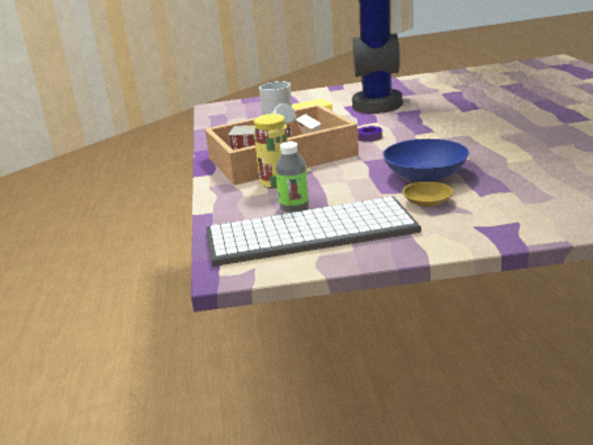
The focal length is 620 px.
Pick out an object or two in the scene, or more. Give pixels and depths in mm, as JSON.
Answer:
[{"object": "jar", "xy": [269, 145], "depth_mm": 1247}, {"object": "keyboard", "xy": [309, 231], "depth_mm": 1080}, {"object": "bowl", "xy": [426, 157], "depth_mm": 1339}, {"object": "bottle", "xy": [292, 179], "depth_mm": 1158}]

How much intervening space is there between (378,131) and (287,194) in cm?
42.4

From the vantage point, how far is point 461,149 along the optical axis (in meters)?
1.291

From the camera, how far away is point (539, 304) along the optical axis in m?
2.020

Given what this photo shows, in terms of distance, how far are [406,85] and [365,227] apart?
3.123 ft

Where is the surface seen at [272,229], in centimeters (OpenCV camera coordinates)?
(-4.2, 1.2, 109.5)

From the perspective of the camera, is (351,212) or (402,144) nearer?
(351,212)

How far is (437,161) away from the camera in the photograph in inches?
52.19

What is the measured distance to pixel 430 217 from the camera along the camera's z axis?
1127 mm

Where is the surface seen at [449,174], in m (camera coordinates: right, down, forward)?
(0.292, -0.094, 1.233)

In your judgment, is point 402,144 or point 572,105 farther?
point 572,105

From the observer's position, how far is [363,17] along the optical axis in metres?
1.595

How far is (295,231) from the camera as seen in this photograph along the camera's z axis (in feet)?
3.558

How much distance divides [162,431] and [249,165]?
0.776 m

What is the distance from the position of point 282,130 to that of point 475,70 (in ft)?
3.243

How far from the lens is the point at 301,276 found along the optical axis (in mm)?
982

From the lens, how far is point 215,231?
1108 mm
